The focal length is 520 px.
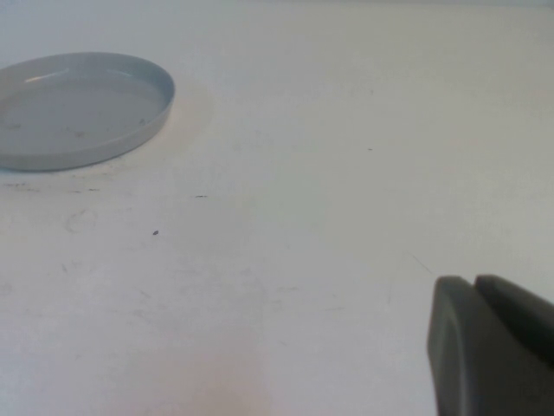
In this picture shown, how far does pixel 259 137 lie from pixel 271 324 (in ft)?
0.646

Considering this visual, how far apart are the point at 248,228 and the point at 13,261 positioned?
14.6cm

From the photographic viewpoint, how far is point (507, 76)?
1.811ft

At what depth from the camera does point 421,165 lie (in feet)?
1.370

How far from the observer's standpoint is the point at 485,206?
0.379 metres

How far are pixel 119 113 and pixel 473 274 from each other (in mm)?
321

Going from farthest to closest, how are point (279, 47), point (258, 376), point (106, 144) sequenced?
point (279, 47) → point (106, 144) → point (258, 376)

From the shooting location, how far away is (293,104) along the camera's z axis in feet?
1.597

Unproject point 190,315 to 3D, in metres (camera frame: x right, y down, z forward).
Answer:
(-0.044, 0.057, 0.294)

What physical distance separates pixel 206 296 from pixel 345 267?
0.089 metres

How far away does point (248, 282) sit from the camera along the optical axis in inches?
12.35

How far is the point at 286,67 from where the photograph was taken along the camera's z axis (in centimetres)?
54.9

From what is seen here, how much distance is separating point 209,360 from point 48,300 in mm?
102

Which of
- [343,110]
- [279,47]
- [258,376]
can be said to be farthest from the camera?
[279,47]

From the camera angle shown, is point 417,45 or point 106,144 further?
point 417,45

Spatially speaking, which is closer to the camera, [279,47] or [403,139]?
[403,139]

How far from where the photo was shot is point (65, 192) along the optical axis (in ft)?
1.221

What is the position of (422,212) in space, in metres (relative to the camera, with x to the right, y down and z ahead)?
(0.109, -0.001, 0.371)

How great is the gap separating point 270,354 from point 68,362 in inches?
4.06

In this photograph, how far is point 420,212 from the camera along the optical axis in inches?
14.61

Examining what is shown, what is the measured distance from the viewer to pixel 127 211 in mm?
359

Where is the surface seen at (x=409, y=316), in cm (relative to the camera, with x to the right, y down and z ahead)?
(8.0, 5.9, 29.9)

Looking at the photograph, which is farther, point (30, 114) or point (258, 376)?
point (30, 114)
